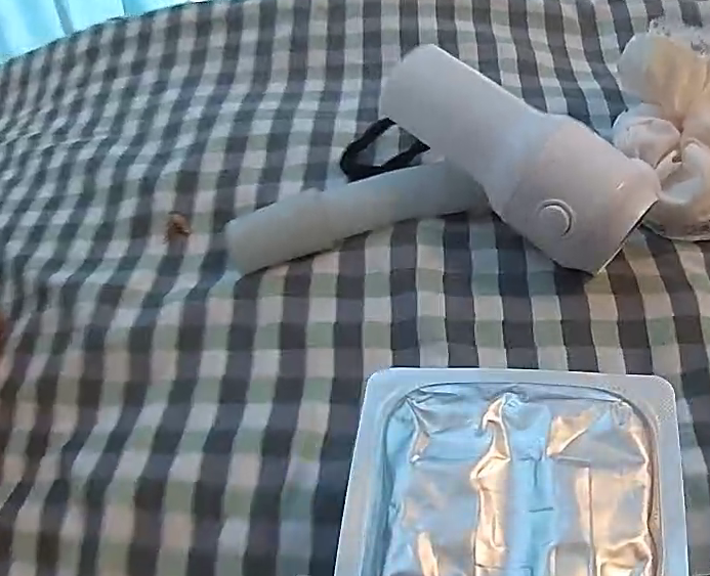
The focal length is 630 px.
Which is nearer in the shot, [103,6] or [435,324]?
[435,324]

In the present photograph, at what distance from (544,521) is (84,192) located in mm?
253

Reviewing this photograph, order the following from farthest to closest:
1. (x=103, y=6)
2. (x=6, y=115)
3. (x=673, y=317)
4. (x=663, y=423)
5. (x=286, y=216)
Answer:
(x=103, y=6), (x=6, y=115), (x=286, y=216), (x=673, y=317), (x=663, y=423)

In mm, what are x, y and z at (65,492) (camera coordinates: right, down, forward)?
(-97, 59, 182)

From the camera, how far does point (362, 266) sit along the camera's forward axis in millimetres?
222

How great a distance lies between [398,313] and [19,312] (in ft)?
0.521

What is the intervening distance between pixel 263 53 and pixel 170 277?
143 millimetres

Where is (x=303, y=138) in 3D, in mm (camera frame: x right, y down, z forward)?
(-24, -65, 271)

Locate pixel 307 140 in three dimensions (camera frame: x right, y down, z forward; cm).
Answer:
(-2.2, -6.4, 27.0)

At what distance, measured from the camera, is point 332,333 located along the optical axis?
20.7 centimetres

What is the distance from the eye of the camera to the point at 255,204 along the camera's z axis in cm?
25.2

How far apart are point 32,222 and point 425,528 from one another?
248mm

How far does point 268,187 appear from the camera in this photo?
0.838ft

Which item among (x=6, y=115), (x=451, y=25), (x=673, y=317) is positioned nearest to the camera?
(x=673, y=317)

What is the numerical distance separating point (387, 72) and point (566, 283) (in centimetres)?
15.2

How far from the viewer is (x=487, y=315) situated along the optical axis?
0.658 ft

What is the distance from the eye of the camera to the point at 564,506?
10.7 centimetres

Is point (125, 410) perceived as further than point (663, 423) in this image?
Yes

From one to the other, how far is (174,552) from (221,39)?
26.5 cm

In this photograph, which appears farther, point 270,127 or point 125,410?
point 270,127

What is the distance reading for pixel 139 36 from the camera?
1.113ft

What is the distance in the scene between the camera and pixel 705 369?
173mm

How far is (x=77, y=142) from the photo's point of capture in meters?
0.306
